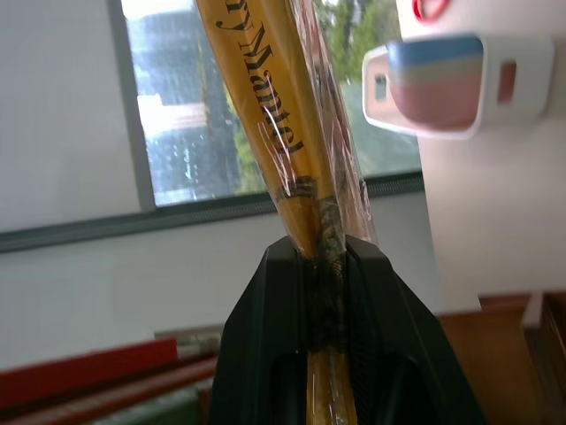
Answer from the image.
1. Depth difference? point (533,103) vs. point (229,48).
Around 24.1 cm, I think.
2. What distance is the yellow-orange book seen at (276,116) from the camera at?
7.3 cm, roughly.
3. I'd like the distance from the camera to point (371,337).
About 6.3 cm.
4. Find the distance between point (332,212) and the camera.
About 7.8 cm from the camera.
